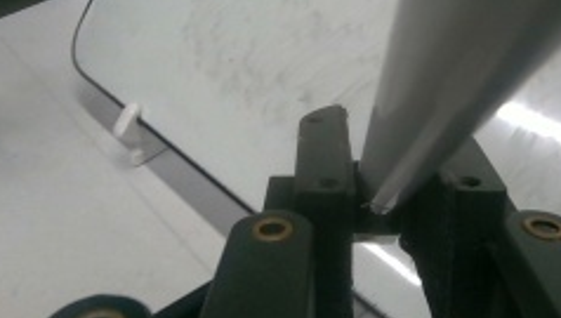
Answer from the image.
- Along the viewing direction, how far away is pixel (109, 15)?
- approx. 0.358m
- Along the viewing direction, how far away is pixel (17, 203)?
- approx. 0.322m
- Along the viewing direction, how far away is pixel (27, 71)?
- approx. 0.440m
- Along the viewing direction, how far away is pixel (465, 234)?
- approx. 0.074m
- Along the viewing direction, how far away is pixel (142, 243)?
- approx. 0.280m
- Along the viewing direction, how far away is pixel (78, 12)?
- approx. 0.510m
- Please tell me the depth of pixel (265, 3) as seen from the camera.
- approx. 0.261m
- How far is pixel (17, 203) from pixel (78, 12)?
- approx. 0.256m
